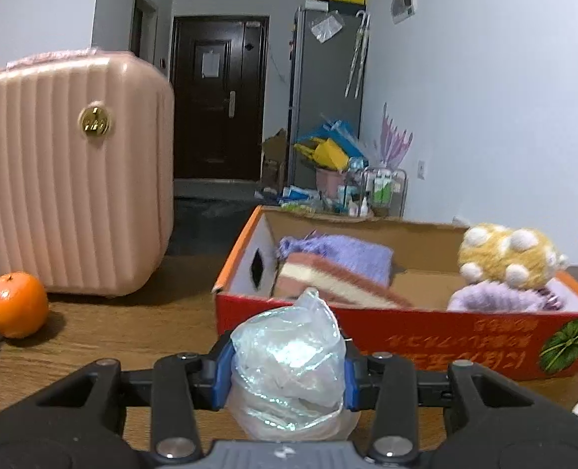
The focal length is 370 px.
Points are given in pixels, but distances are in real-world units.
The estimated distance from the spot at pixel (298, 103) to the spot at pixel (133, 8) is 1.77m.
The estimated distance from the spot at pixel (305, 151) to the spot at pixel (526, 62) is 1.84m.
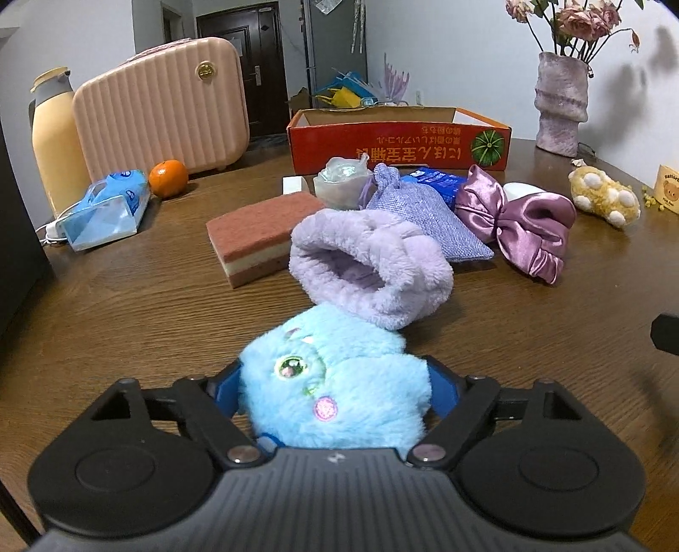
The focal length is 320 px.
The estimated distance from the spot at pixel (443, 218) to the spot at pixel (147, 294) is 0.25m.
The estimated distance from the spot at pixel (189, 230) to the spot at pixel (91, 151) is 0.32m.
